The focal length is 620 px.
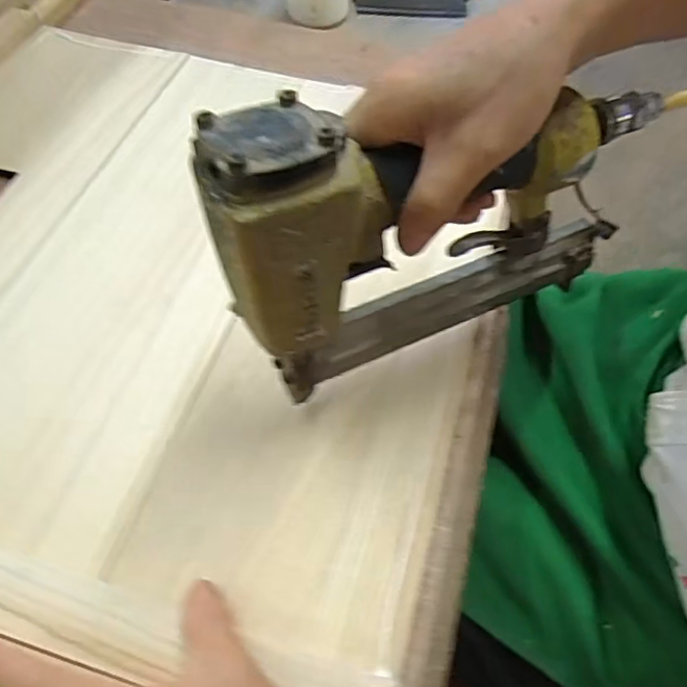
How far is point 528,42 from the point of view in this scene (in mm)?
248

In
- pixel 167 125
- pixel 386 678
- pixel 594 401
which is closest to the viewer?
pixel 386 678

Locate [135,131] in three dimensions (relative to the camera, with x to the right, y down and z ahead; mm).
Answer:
(-172, -176, 512)

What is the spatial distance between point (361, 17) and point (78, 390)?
48.7cm

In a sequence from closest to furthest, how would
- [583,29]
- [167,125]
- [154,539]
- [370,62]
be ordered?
[583,29] → [154,539] → [167,125] → [370,62]

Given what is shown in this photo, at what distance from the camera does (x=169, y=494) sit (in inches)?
13.04

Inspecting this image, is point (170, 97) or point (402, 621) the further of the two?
point (170, 97)

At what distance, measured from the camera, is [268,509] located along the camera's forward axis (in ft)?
1.077

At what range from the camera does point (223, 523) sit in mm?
324

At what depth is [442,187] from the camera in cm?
26.4

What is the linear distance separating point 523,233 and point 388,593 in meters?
0.210

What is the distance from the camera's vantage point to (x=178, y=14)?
0.623 metres

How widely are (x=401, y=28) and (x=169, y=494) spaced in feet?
1.729

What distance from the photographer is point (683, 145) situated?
1.440 metres

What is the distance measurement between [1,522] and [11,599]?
0.043 metres

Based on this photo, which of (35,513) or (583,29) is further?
(35,513)

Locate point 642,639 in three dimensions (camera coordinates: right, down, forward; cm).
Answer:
(16.0, 15.8, 33.0)

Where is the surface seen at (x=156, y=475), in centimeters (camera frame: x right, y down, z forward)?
(-10.2, 7.2, 33.8)

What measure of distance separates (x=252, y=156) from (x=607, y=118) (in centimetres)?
20.2

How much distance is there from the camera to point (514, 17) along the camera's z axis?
0.831 feet

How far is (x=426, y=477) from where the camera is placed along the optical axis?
34.5cm

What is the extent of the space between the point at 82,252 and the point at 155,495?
20.3cm

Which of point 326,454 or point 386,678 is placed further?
point 326,454
